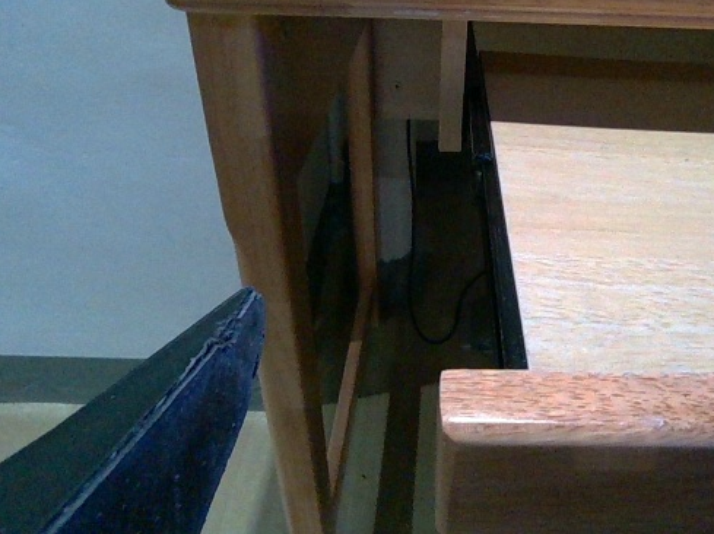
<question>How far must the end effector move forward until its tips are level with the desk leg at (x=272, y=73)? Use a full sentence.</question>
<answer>In the gripper's forward direction, the gap from the tips to the desk leg at (x=272, y=73) measures 23.5 cm.</answer>
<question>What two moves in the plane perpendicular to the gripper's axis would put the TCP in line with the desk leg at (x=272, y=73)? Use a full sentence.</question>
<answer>Aligning the claw with the desk leg at (x=272, y=73) in gripper coordinates takes 10.2 cm left and 3.5 cm down.</answer>
